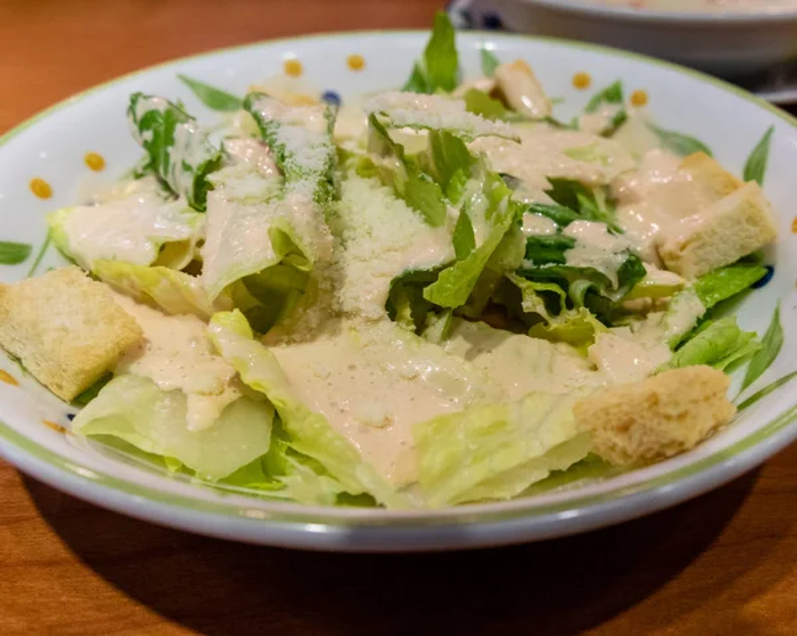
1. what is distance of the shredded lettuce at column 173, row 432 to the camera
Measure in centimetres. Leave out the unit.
25.5
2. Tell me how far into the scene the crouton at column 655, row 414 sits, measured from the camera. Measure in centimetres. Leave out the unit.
23.5
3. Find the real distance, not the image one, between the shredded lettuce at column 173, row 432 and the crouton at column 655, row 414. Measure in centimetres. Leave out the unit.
10.5
